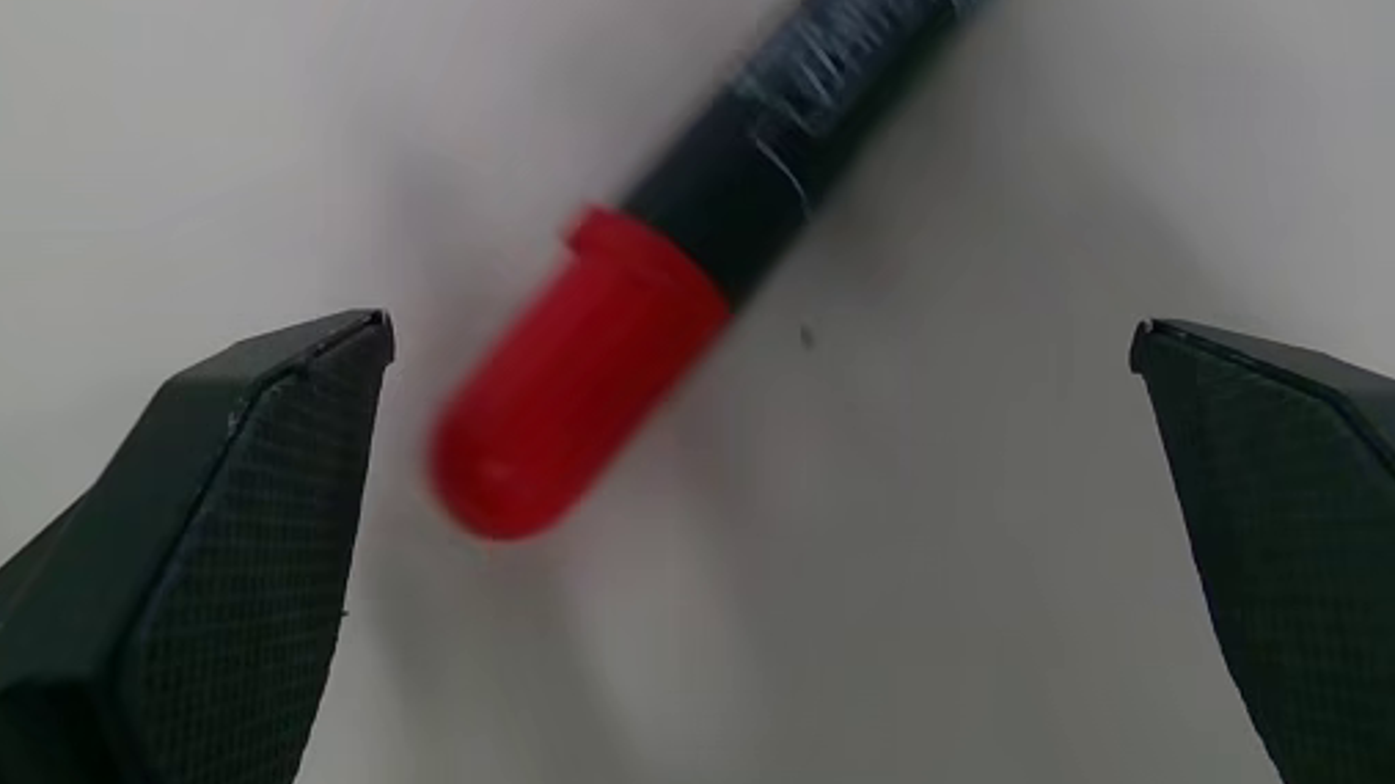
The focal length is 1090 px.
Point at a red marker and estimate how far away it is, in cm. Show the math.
Location: (664, 262)
Opposite edges: (723, 85), (837, 176)
Size in pixels = sqrt((837 - 723)**2 + (176 - 85)**2) = 146 px
Real size ~ 1.6 cm
Distance = focal length * real size / size in pixels = 1090 * 1.6 / 146 = 11.9 cm
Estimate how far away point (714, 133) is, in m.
0.116
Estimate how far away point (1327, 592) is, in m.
0.074
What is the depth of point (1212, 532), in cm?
9.0
